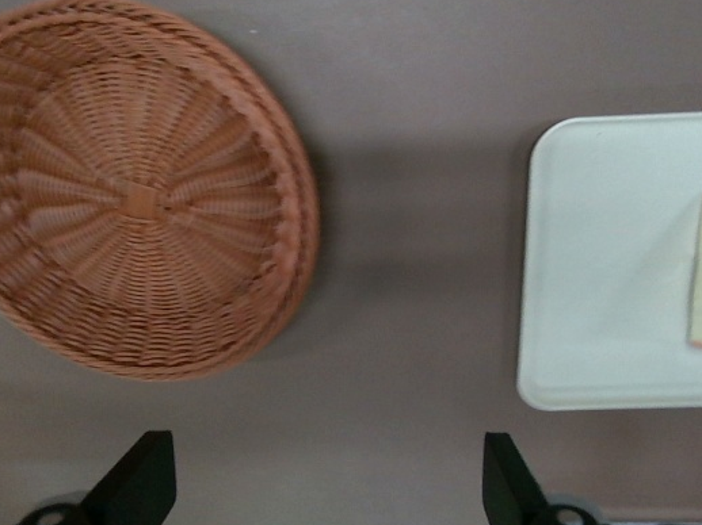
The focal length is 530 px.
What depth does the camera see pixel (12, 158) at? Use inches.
16.9 inches
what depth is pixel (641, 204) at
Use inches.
16.5 inches
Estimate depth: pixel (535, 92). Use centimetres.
39.5 centimetres
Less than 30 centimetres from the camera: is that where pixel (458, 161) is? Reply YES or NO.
NO
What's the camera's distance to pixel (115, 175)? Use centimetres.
43.3 centimetres
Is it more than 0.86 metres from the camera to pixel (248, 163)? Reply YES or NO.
NO
